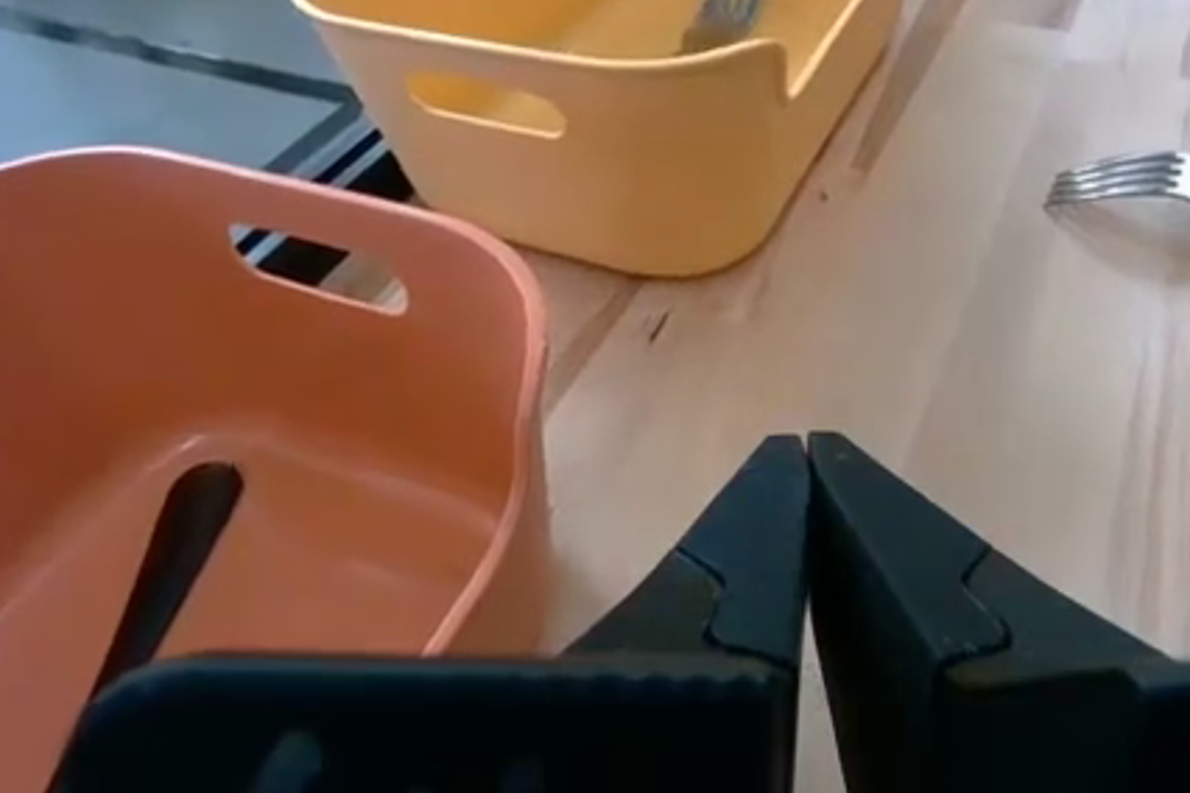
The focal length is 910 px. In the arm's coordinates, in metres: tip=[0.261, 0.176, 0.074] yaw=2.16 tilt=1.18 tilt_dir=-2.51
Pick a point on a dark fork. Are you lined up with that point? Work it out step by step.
Dark fork: at (163, 579)
Where the gripper would land if it went straight down: (831, 768)
Gap right in the image ~ -0.147 m
Gap up in the image ~ 0.043 m
Image right, in the arm's axes = (cos(yaw), sin(yaw)) = (cos(2.16), sin(2.16)) = (-0.556, 0.831)
Image up, in the arm's axes = (-sin(yaw), cos(yaw)) = (-0.831, -0.556)
Move = gap right * image right + gap up * image up = -0.147 * (-0.556, 0.831) + 0.043 * (-0.831, -0.556) = (0.046, -0.146) m
Goal = tip + move = (0.261, 0.176) + (0.046, -0.146) = (0.307, 0.030) m
Distance to move = sqrt(0.046**2 + (-0.146)**2) = 0.153 m
Lined up (within 0.02 m)? 0.153 >= 0.02, so no
